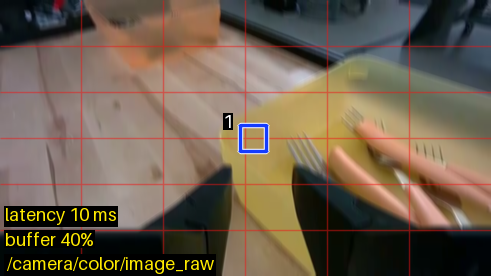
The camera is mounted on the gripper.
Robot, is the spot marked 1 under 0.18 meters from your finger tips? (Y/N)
Y
